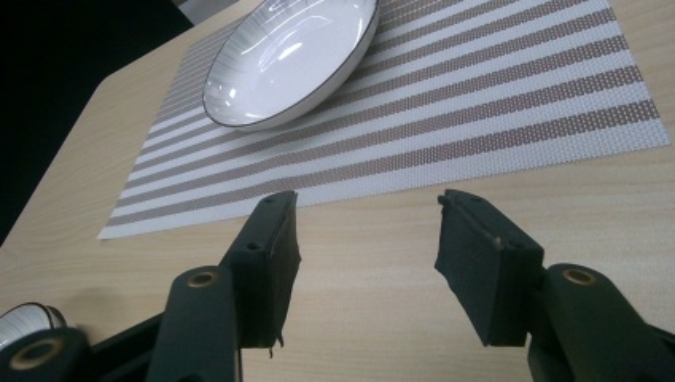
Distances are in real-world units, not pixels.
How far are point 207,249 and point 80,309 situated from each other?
0.158 meters

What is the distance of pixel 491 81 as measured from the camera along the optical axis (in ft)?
0.687

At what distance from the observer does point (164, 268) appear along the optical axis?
28.1cm

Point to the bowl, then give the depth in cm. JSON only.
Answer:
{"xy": [290, 56], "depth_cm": 33.2}

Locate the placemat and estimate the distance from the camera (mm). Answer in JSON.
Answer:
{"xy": [478, 104], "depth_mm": 206}

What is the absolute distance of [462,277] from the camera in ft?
0.281

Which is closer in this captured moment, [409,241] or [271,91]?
[409,241]

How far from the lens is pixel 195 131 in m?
0.365

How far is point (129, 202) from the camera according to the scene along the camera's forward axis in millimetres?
362

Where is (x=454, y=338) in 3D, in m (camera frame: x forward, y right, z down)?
(0.155, 0.053, 0.066)

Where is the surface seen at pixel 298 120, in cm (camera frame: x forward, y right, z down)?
(28.4, -3.1, -5.8)

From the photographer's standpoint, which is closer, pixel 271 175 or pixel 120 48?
pixel 271 175

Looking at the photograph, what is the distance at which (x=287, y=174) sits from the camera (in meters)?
0.260

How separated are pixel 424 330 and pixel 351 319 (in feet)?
0.130

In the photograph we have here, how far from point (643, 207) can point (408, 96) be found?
14.2 centimetres

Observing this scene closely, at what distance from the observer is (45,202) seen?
1.597 feet

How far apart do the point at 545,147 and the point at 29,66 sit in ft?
5.188

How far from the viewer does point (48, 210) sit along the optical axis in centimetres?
47.0

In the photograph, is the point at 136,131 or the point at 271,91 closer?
the point at 271,91
